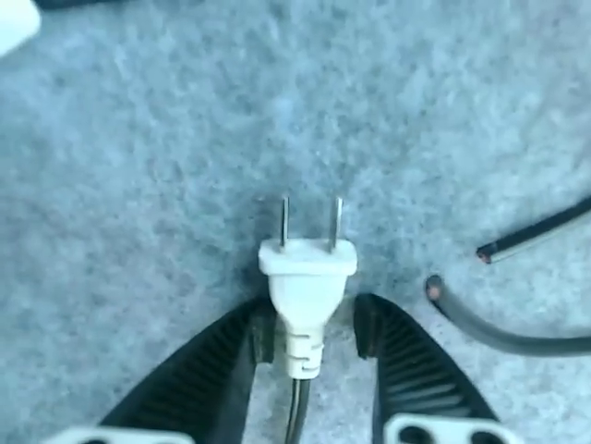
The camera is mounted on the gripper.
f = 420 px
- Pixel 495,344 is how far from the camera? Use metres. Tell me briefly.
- Roughly 0.135m.
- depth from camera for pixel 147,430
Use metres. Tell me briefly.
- 0.078m, roughly.
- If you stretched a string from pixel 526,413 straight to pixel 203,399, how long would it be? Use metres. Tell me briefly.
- Looks like 0.122m.
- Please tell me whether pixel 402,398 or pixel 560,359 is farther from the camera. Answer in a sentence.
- Pixel 560,359 is farther.
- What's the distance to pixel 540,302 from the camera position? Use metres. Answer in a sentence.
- The depth is 0.133m.
